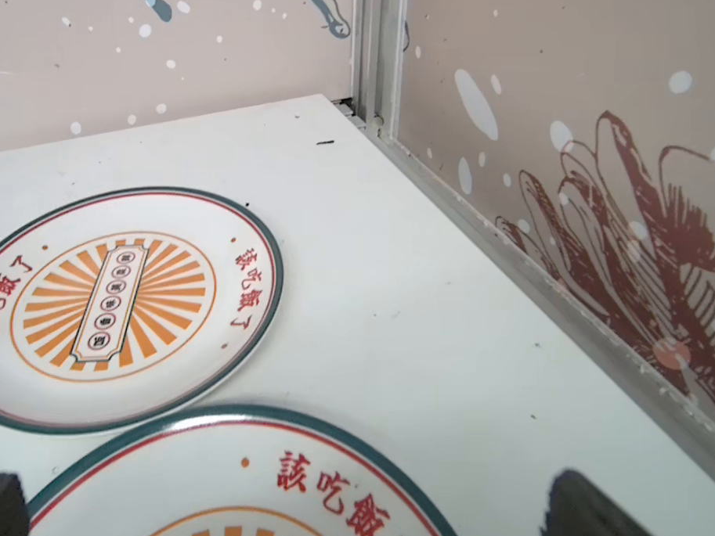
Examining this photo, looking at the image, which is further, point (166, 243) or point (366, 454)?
point (166, 243)

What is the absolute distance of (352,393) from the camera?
0.265 meters

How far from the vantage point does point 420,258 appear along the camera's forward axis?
0.339 meters

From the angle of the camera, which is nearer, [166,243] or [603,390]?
[603,390]

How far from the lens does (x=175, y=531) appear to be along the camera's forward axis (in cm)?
21.0

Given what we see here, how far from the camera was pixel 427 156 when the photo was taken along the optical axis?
0.508m

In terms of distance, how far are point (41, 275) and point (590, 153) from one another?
13.45 inches

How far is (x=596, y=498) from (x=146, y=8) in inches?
18.10

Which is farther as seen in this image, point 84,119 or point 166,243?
point 84,119

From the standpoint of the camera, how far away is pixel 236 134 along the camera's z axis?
447 mm

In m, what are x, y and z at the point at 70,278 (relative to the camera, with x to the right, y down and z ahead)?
(-0.177, 0.006, 0.306)

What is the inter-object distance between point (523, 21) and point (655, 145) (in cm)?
11.5

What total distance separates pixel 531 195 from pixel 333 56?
0.245 metres

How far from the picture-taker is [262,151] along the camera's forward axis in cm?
42.8

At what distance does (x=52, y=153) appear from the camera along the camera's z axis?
41.0 centimetres

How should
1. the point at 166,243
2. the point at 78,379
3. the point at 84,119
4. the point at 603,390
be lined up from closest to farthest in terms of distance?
the point at 78,379 < the point at 603,390 < the point at 166,243 < the point at 84,119

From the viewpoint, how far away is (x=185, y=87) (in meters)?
0.468

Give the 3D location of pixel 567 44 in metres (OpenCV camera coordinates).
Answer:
(0.123, -0.127, 0.323)

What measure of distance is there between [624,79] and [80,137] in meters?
0.426

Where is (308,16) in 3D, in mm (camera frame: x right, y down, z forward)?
(-48, -228, 483)

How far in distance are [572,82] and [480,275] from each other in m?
0.123

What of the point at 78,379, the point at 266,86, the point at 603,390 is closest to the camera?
the point at 78,379

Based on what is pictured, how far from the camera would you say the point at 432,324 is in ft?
0.986
